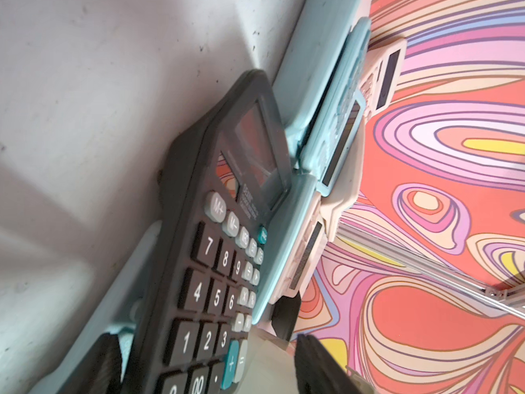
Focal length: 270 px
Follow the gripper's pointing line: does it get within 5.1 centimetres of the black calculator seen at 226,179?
Yes

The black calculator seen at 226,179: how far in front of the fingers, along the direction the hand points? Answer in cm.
5.0 centimetres

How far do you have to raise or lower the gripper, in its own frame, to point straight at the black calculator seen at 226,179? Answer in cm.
4.0 centimetres up

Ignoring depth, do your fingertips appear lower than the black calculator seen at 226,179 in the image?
Yes

